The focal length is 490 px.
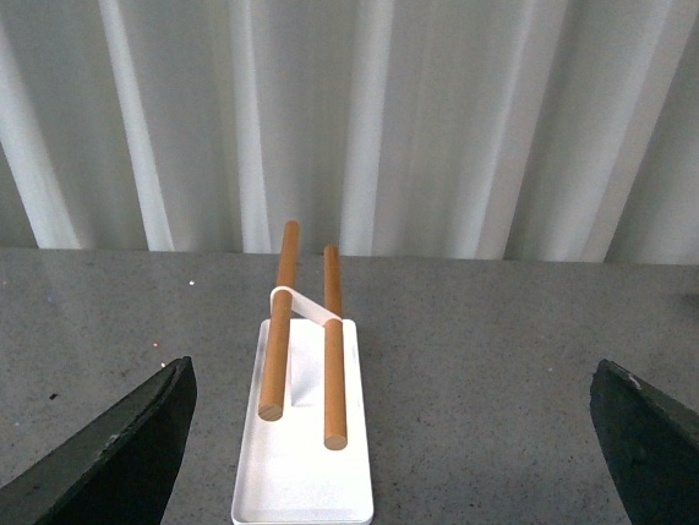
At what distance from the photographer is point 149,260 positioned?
2.268 ft

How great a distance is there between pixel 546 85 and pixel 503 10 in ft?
0.349

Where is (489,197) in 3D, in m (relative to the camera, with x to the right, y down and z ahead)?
(0.192, -0.089, 0.676)

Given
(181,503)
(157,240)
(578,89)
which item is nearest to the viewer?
(181,503)

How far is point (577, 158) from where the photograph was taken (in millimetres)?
672

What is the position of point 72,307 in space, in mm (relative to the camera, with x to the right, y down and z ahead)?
(-337, 55, 584)

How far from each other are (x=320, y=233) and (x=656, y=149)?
496mm

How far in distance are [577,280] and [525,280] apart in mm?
76

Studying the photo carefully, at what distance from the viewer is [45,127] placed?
61.6cm

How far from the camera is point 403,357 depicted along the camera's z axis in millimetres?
532

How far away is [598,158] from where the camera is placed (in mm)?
654

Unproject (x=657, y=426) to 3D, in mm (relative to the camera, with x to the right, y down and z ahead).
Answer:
(51, 27, 80)

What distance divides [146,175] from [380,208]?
0.317 m

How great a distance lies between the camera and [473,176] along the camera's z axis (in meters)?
0.678

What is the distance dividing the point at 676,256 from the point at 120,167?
0.842 meters

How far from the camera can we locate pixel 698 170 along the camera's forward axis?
680 millimetres

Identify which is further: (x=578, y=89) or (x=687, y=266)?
(x=687, y=266)

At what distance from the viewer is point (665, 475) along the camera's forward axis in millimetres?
79

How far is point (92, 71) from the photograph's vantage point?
610 mm

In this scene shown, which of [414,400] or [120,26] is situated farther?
[120,26]

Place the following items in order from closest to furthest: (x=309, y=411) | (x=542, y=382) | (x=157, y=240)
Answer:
1. (x=309, y=411)
2. (x=542, y=382)
3. (x=157, y=240)

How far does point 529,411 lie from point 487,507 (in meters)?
0.123

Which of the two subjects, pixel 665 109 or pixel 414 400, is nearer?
pixel 414 400
